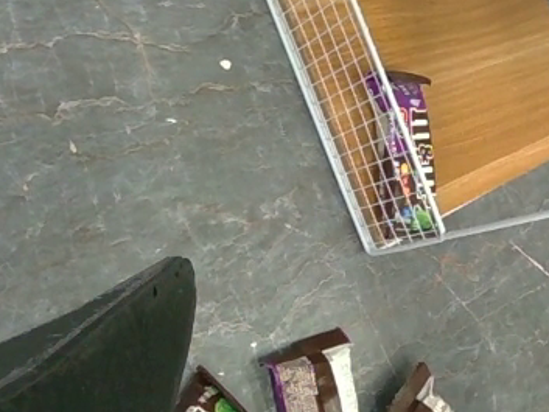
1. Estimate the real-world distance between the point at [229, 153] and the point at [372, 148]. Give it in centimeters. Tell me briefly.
Looks like 10.0 cm.
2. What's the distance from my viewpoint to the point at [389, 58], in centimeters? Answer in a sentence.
I'd say 49.5 cm.
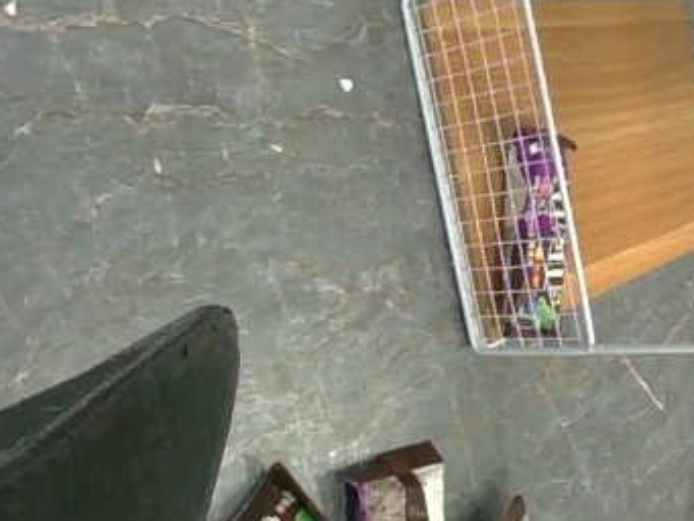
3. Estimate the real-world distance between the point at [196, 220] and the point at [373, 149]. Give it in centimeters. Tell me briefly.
Looks like 10.6 cm.
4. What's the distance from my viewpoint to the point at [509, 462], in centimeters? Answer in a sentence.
I'd say 50.6 cm.
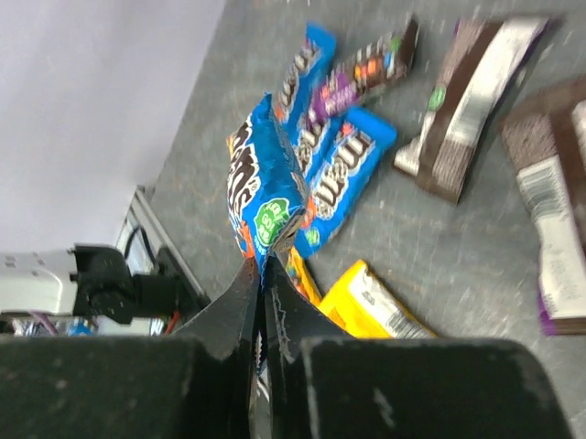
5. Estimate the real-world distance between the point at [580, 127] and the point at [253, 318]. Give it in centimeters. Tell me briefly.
Looks like 22.0 cm.
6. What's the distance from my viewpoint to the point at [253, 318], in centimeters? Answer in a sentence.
I'd say 9.0 cm.
